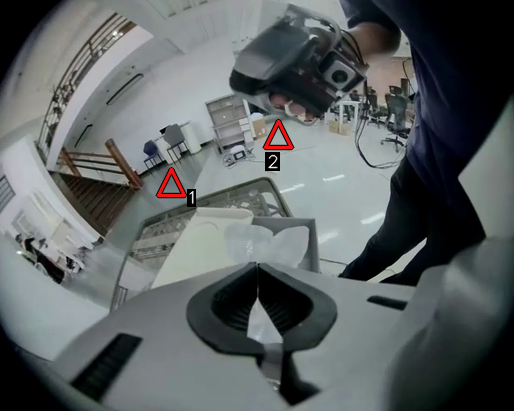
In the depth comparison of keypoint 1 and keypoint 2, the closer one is keypoint 1.
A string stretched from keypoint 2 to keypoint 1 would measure 2.65 m.
